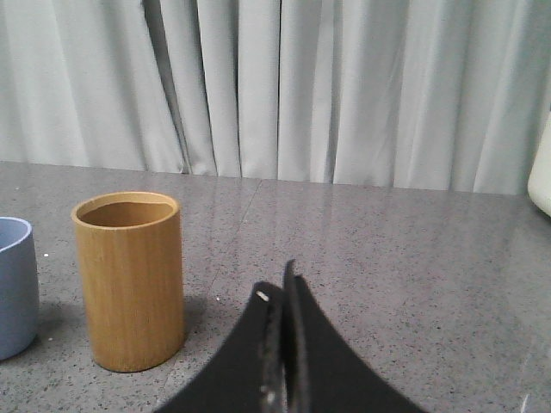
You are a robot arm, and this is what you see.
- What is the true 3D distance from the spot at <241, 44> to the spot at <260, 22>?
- 5.0 cm
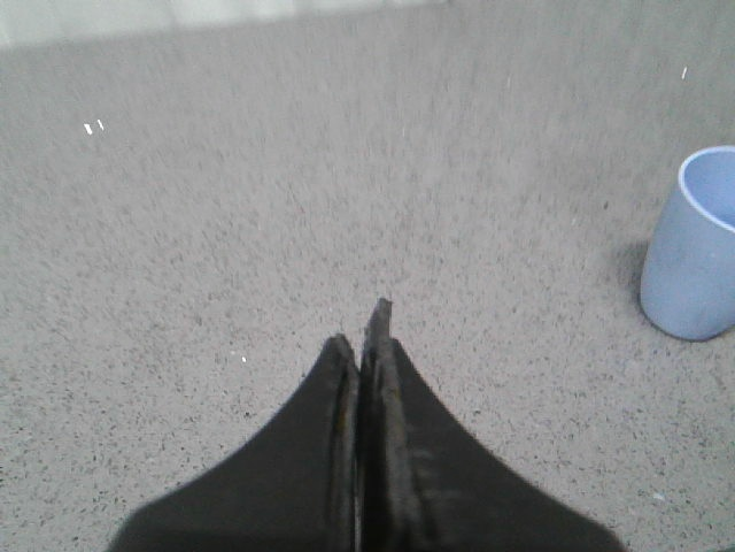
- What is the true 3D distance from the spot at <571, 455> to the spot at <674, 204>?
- 15.2 cm
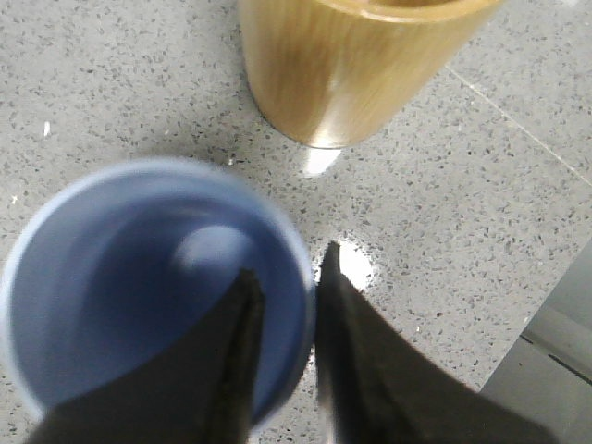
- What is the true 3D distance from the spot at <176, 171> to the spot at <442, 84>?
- 16.6 cm
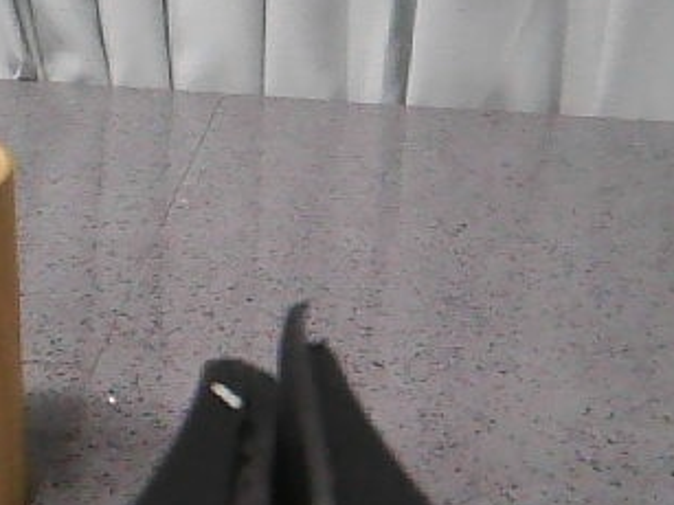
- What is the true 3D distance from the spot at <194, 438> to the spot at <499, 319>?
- 44.9 cm
